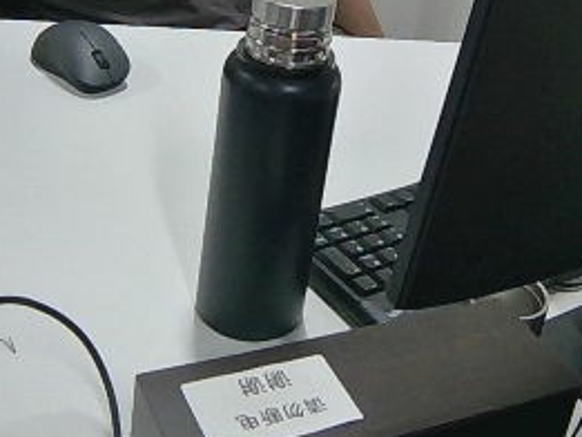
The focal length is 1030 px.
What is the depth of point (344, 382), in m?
0.534
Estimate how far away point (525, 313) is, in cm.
64.3
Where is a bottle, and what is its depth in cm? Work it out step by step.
Location: (279, 101)
Edges: (215, 152), (325, 166)
Apparent size = √((325 − 215)² + (166 − 152)²) = 111 px
Actual size ≈ 6.6 cm
Depth = focal length × actual size ÷ apparent size = 1030 × 6.6 ÷ 111 = 61.2 cm
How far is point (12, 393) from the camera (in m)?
0.585
